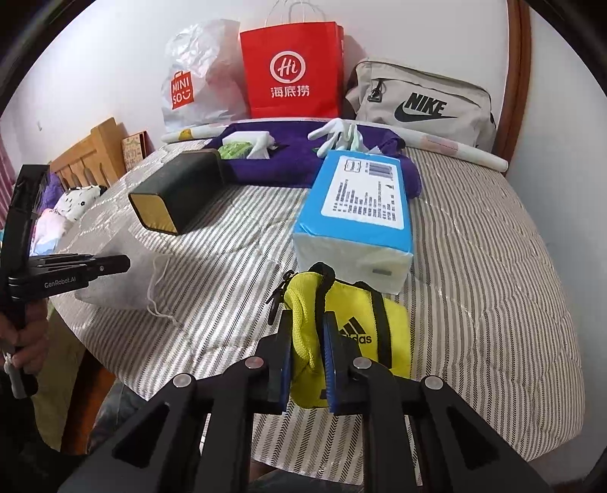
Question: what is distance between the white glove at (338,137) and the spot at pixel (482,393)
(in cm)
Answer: Looks like 36.5 cm.

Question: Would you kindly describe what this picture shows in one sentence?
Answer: A black gripper is positioned at a small yellow bag on a striped mattress, with other bags and household items further back and a hand holding another device at the left.

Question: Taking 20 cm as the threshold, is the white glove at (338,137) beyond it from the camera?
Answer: Yes

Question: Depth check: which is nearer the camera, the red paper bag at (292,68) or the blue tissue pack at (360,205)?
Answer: Pretty sure it's the blue tissue pack.

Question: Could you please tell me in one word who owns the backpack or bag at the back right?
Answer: Unknown

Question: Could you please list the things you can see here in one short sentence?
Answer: I can see several bags, a blue and white pack, a dark case, white gloves, purple fabric, a striped mattress and gripper devices.

